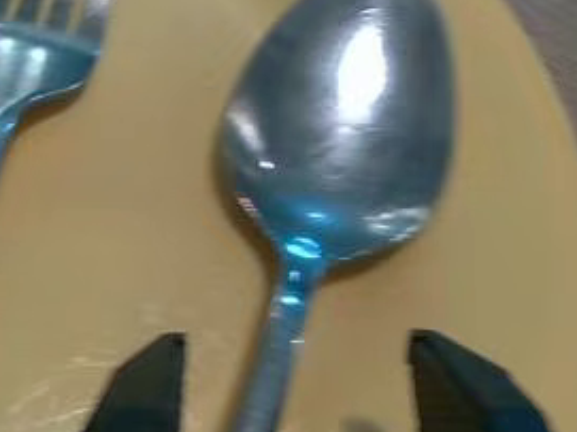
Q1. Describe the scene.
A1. A shiny metal spoon lies on a yellowish-tan surface, with part of a fork at the upper left. Two dark gripper fingers reach in from the bottom edge, one on each side of the spoon's handle. The picture is rather blurry, with bright reflections and a bluish tint on the metal.

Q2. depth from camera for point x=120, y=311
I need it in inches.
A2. 5.2 inches

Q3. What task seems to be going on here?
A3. The gripper seems to be getting ready to pick up a piece of metal cutlery.

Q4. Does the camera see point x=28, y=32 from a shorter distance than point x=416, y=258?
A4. nope

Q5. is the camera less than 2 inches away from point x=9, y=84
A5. nope

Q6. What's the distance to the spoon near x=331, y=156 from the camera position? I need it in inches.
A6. 5.3 inches

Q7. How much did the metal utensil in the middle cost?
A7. The photo can't tell me its price.

